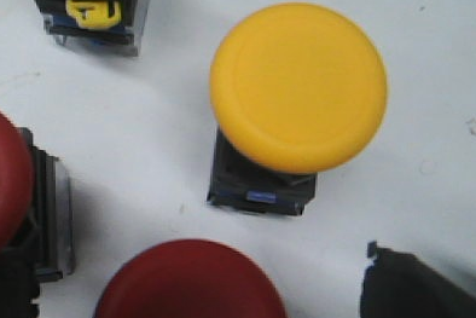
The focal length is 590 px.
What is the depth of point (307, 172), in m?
0.124
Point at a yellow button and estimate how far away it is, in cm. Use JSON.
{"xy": [299, 77], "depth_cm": 12.5}
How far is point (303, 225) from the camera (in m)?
0.194
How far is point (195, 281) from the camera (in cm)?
11.5
